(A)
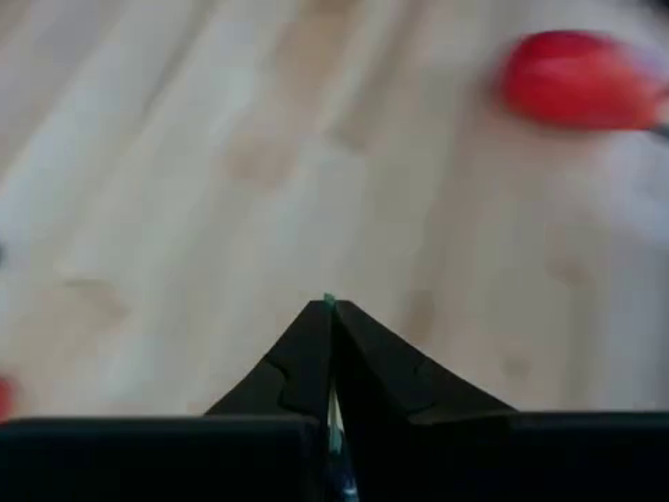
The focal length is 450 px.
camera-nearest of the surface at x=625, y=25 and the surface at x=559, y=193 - The surface at x=559, y=193
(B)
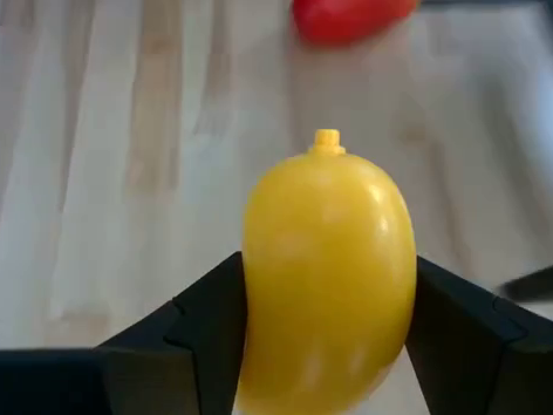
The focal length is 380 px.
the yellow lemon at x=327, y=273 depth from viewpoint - 8cm
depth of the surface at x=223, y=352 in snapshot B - 8cm
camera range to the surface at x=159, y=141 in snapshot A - 25cm
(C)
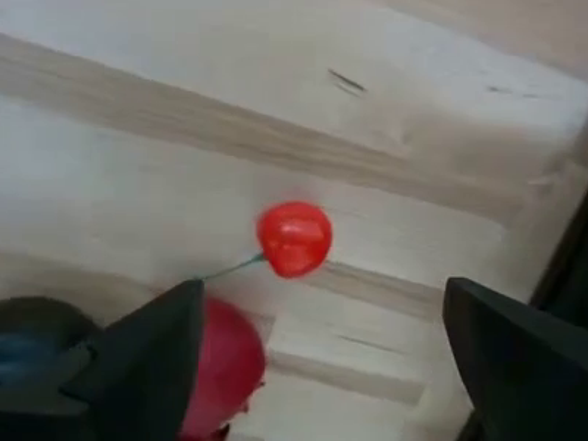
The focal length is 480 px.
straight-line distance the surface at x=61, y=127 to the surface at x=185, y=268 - 6cm
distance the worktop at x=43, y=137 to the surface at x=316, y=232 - 10cm
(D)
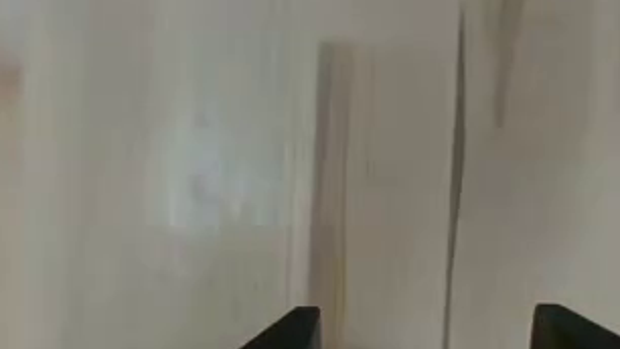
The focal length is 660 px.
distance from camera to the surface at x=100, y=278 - 20cm
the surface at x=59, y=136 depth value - 21cm
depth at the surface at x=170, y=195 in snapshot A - 24cm
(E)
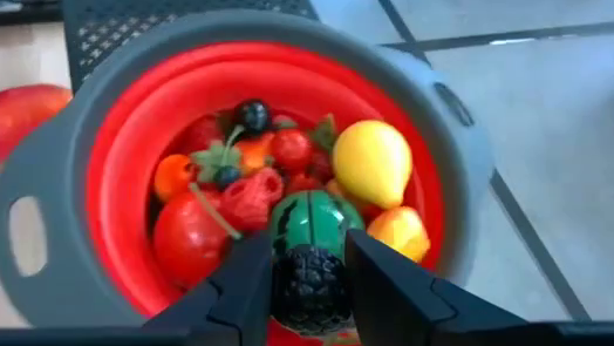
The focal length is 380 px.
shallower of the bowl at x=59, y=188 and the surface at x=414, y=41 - The bowl at x=59, y=188
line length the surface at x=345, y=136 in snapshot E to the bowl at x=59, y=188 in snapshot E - 14cm
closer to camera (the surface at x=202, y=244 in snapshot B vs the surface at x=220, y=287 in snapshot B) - The surface at x=220, y=287 in snapshot B
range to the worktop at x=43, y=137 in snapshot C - 16cm
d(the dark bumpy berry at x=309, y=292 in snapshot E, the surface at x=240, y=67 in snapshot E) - 18cm
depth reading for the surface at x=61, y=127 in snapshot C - 16cm
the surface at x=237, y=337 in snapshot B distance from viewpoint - 9cm
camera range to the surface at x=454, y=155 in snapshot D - 20cm
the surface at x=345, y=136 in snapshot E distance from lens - 22cm
